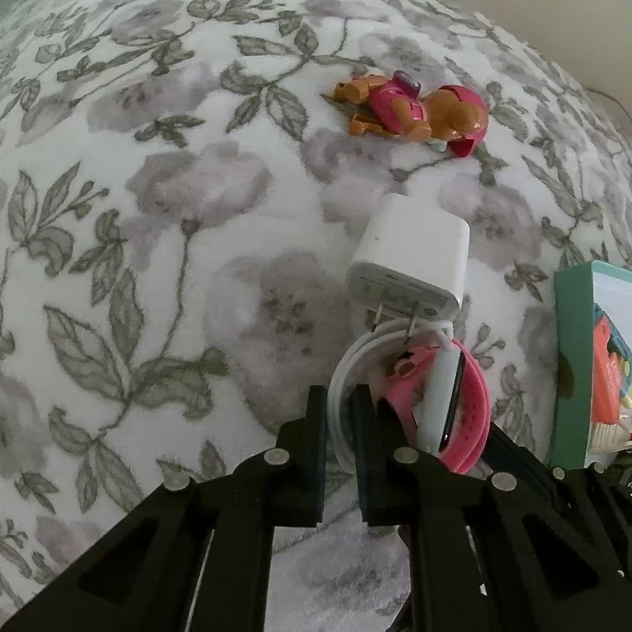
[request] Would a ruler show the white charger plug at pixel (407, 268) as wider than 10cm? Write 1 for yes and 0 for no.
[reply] 0
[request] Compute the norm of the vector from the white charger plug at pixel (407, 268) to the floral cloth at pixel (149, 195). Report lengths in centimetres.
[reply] 11.7cm.
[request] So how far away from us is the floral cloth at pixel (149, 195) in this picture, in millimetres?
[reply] 122mm.
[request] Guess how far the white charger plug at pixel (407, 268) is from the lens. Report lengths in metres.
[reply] 0.104m.
